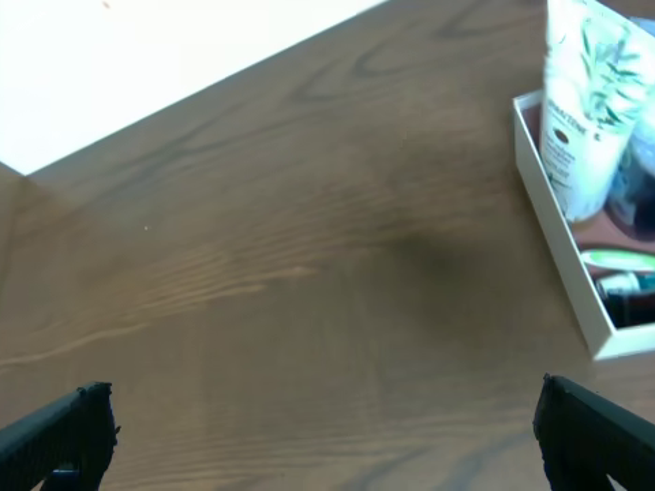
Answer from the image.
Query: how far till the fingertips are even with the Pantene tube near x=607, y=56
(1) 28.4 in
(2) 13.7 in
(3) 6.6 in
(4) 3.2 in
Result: 3
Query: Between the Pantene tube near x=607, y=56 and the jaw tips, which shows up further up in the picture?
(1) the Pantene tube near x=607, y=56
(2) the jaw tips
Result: 1
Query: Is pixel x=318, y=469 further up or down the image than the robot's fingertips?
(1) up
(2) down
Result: 2
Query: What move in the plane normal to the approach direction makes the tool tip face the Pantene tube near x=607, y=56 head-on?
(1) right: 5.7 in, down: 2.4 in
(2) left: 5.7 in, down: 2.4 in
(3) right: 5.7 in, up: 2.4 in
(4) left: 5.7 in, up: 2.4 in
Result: 3
